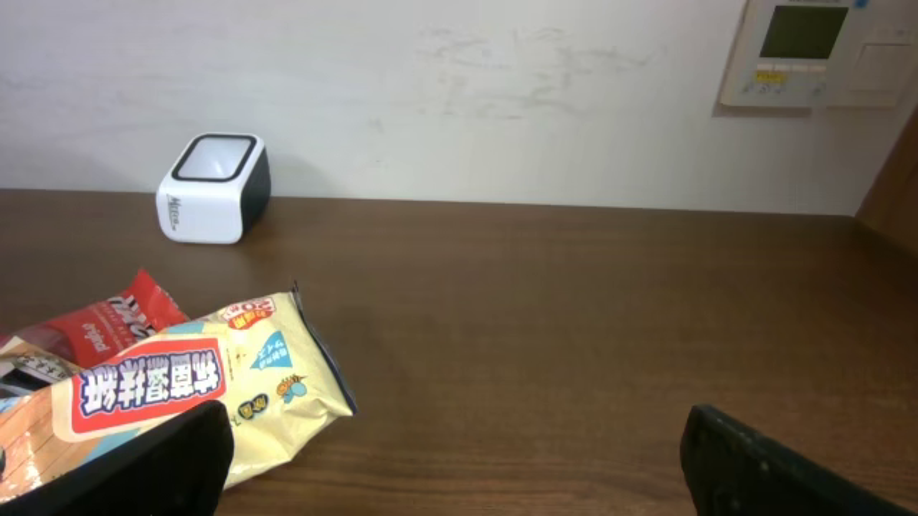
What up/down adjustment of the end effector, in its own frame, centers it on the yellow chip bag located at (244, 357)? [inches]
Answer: down by 4.2 inches
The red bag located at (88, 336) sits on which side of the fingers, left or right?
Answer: left
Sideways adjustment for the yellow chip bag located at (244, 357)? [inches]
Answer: left by 5.2 inches
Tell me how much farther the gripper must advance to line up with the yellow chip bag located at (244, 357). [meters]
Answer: approx. 0.165 meters
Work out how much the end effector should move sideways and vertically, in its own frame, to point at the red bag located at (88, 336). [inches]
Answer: left by 9.8 inches and down by 4.2 inches
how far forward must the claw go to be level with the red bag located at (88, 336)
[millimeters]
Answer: approx. 188 millimeters
